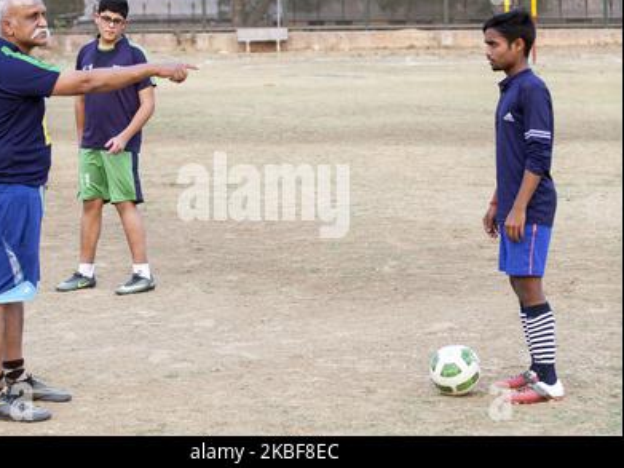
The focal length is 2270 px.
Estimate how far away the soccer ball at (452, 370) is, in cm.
1097.7
